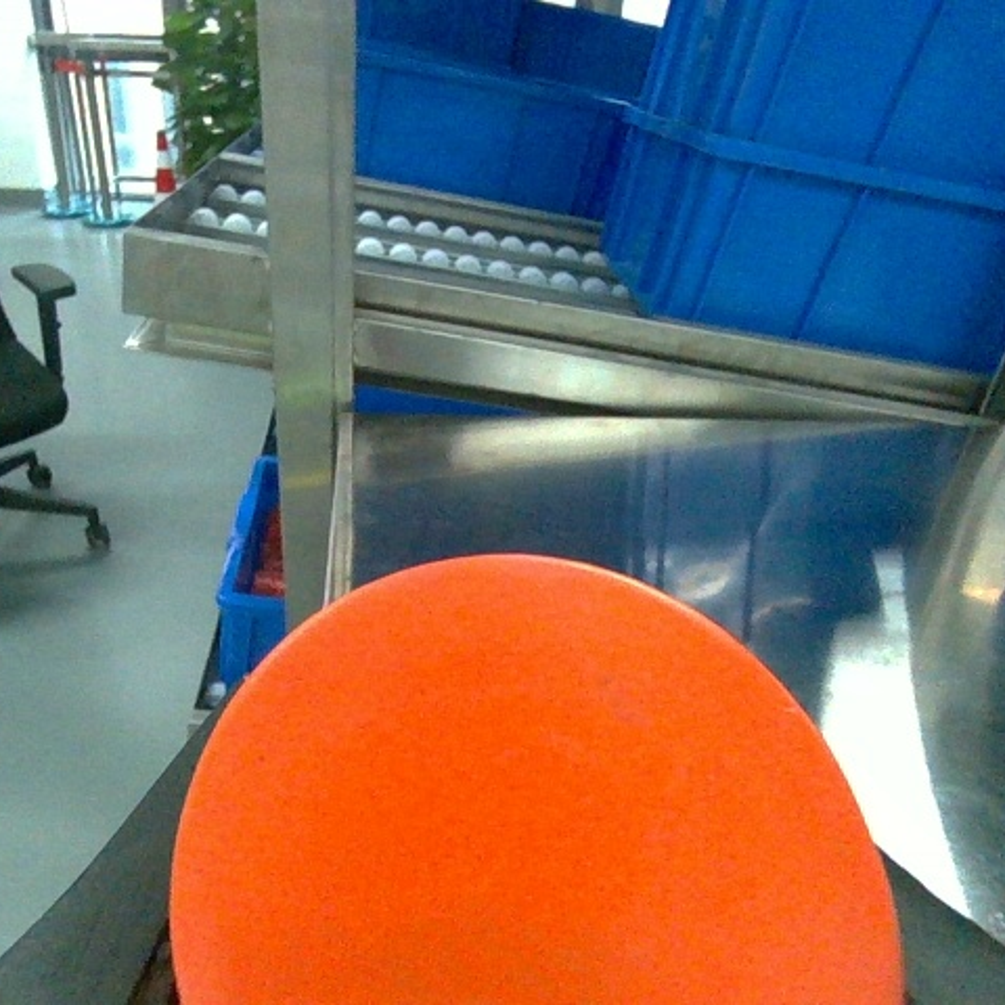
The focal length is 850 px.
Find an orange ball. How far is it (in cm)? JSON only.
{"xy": [507, 779], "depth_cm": 6.3}
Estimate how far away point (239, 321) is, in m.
0.713
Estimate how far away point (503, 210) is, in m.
1.124
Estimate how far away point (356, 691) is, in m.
0.066
